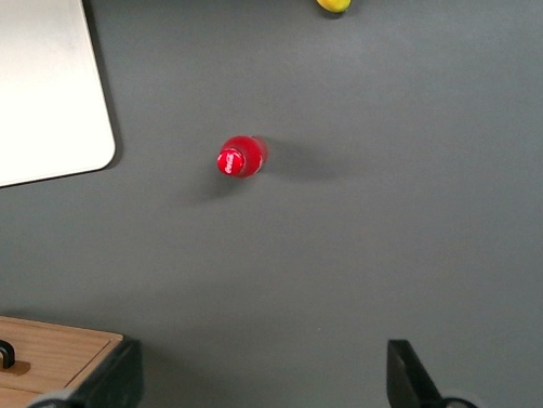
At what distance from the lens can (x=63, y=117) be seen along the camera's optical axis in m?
0.625

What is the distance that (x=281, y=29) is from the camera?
1.926 feet

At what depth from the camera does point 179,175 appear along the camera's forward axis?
0.627 m

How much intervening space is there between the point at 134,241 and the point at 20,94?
0.273 meters

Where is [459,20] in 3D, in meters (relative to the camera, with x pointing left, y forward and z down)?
(-0.262, 0.569, -0.257)

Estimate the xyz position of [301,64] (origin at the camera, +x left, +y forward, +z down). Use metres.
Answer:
(-0.043, 0.593, -0.199)

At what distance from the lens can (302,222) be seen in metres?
0.629

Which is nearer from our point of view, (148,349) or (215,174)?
(215,174)

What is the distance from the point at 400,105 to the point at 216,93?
266 millimetres

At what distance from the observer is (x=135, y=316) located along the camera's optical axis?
2.174 feet

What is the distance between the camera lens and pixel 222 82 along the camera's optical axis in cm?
60.4

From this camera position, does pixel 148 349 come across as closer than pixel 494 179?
No

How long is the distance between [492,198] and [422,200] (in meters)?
0.104

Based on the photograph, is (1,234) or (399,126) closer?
(399,126)

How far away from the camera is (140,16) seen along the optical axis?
59.5 centimetres

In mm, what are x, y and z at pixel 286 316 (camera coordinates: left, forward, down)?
(-23, 653, 176)

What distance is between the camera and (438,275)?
630 mm

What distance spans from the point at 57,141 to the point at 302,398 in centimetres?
55.4

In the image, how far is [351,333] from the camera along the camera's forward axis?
65.2cm

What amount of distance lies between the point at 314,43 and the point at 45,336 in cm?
58.4

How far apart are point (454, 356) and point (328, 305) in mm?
219
